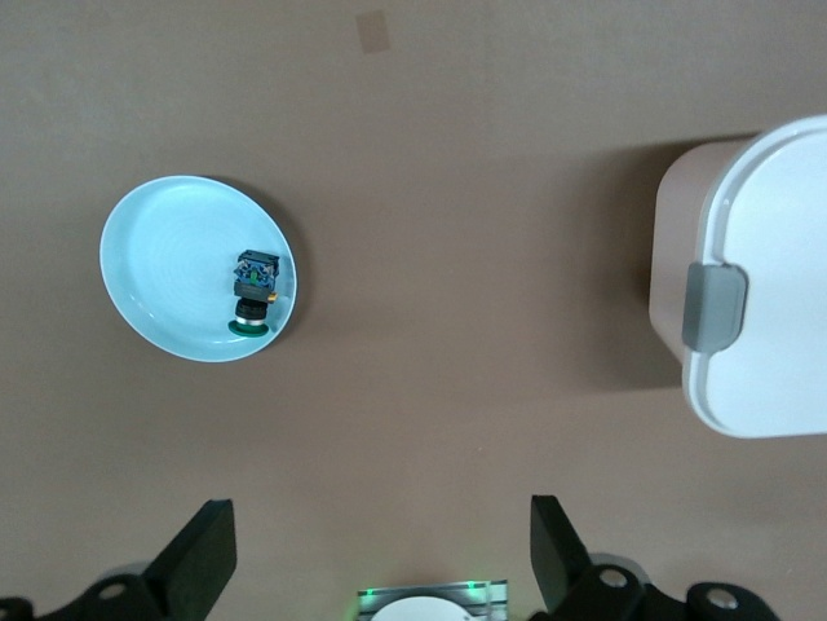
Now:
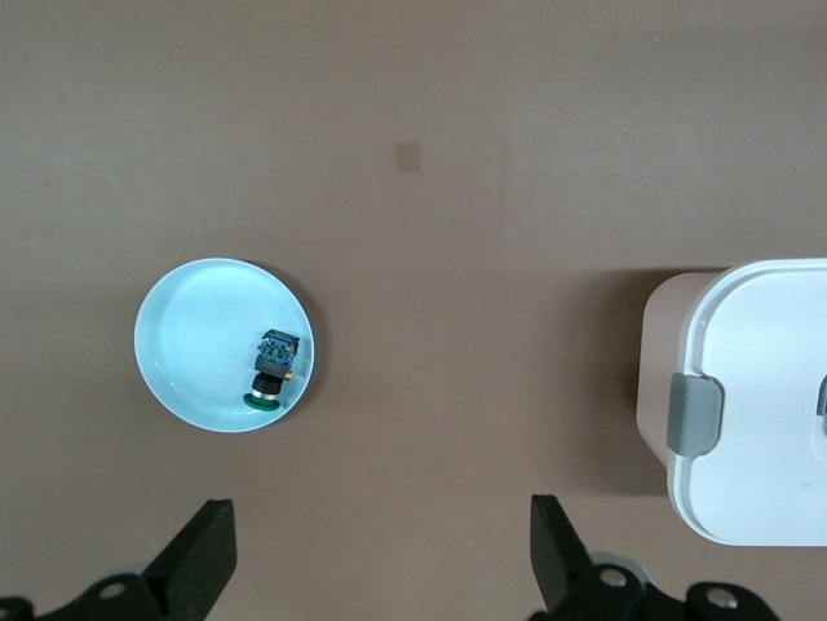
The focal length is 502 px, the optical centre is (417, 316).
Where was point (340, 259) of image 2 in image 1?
[310, 163]
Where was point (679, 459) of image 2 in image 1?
[695, 357]
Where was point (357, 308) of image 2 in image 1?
[336, 218]
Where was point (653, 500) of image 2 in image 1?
[666, 392]
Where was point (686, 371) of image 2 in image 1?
[705, 260]
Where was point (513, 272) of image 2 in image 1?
[507, 160]
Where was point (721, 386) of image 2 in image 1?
[745, 273]
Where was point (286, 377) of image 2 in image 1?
[269, 300]
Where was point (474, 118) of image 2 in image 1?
out of view
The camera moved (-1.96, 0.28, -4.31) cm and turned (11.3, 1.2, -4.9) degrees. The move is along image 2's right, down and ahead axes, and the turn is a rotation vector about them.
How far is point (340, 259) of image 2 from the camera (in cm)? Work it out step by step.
Same point in image 1: (310, 163)
Lens distortion: small
Corrected for the turn = (310, 163) rotated by (-11.3, -1.2, 4.9) degrees = (312, 257)
Parallax in x = 312 − 340 = -28 px
Pixels from centre = 312 − 417 = -105 px
Depth = (focal length × move right − pixels from centre × move ahead) / parallax = (502 × (-1.96) − (-105) × (-4.31)) / (-28) = (-983.92 − 452.55) / (-28) = -1436.47 / (-28) = 51.3 cm
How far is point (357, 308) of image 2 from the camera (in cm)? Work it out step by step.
Same point in image 1: (336, 218)
Lens distortion: small
Corrected for the turn = (336, 218) rotated by (-11.3, -1.2, 4.9) degrees = (331, 311)
Parallax in x = 331 − 357 = -26 px
Pixels from centre = 331 − 417 = -86 px
Depth = (focal length × move right − pixels from centre × move ahead) / parallax = (502 × (-1.96) − (-86) × (-4.31)) / (-26) = (-983.92 − 370.66) / (-26) = -1354.58 / (-26) = 52.1 cm
